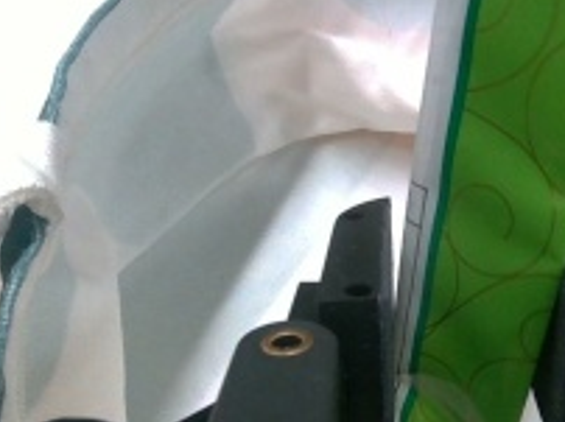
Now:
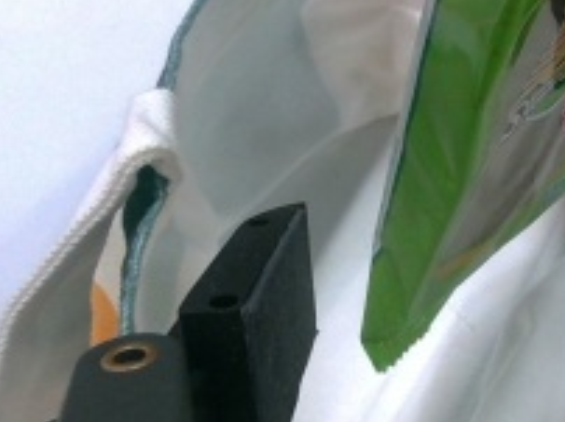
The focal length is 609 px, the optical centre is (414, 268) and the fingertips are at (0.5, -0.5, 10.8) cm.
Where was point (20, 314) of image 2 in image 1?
out of view
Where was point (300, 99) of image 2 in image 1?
[212, 121]
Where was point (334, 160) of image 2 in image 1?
[249, 185]
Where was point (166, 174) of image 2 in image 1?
[44, 214]
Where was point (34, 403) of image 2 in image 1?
out of view
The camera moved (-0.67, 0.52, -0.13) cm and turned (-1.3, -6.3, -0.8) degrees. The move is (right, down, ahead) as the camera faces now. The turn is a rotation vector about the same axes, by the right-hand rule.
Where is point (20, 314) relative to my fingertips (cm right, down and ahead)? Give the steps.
Match in image 1: out of view, so can't triangulate
Depth ≈ 11.6 cm
Right of the camera = (x - centre x) * depth / focal length = (20 - 414) * 11.6 / 609 = -7.5 cm
Down from the camera = (y - centre y) * depth / focal length = (314 - 268) * 11.6 / 609 = 0.9 cm
From the fingertips = (right, down, depth) - fingertips = (-7.5, 0.9, 11.6) - (0.5, -0.5, 10.8) = (-8.0, 1.4, 0.8) cm
Between the fingers? no
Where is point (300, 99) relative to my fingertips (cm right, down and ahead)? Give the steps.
Match in image 1: (212, 121)
Lens distortion: small
Without the rotation = (212, 121) rotated by (1.3, 6.3, 0.8) degrees = (285, 109)
Disparity in x = 285 - 300 = -15 px
Pixels from centre = 285 - 414 = -129 px
Depth = (focal length * move right - pixels from centre * move ahead) / disparity = (609 * (-0.67) - (-129) * (-0.13)) / (-15) = (-408.03 - 16.77) / (-15) = -424.8 / (-15) = 28.3 cm
Right of the camera = (x - centre x) * depth / focal length = (300 - 414) * 28.3 / 609 = -5.3 cm
Down from the camera = (y - centre y) * depth / focal length = (99 - 268) * 28.3 / 609 = -7.9 cm
From the fingertips = (right, down, depth) - fingertips = (-5.3, -7.9, 28.3) - (0.5, -0.5, 10.8) = (-5.8, -7.4, 17.5) cm
Between the fingers? no
